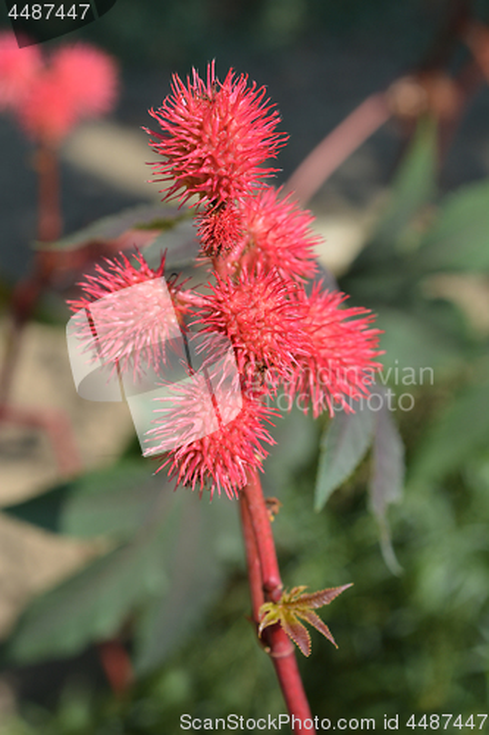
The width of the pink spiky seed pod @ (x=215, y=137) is 3.1 cm.
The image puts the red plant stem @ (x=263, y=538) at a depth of 20.2 cm.
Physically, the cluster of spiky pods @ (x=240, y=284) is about 9.4 cm in length.
